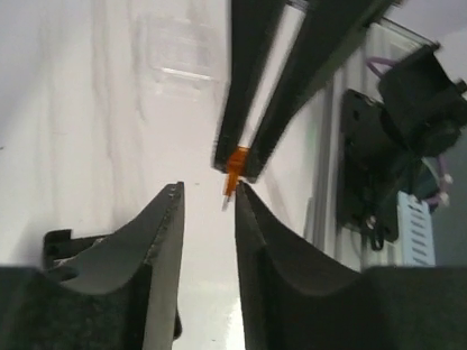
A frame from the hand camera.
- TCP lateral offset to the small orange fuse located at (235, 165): Right by 15 millimeters.
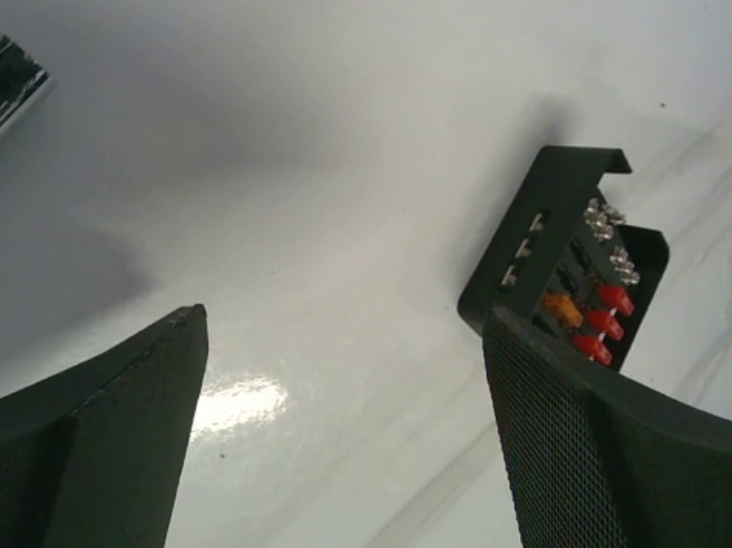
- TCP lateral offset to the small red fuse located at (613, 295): Right by 122 millimeters.
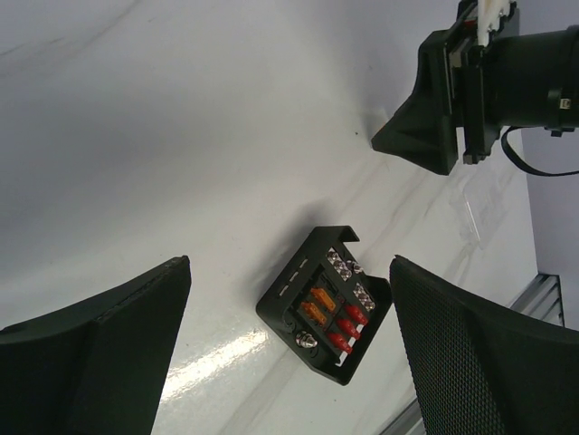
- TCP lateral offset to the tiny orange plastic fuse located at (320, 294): Right by 27 millimeters.
